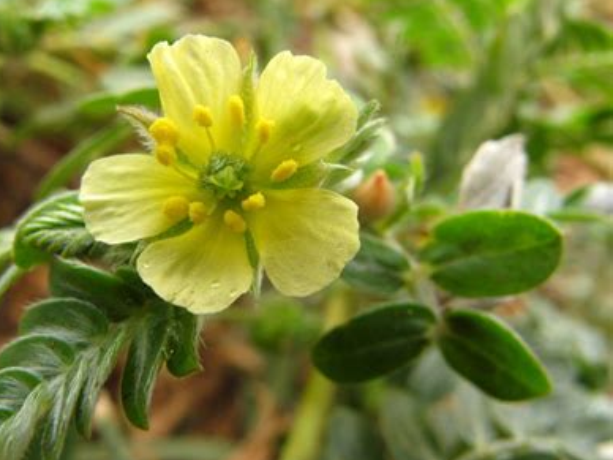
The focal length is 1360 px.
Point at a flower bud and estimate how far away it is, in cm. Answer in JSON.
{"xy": [375, 198], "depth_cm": 6.7}
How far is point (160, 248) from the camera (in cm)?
5.9
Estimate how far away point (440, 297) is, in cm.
7.1
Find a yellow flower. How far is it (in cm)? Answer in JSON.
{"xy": [229, 179], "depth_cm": 6.0}
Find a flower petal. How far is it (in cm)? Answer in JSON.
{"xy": [196, 87], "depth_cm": 6.0}
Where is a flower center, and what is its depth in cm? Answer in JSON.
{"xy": [225, 174], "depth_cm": 6.0}
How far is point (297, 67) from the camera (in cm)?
5.9
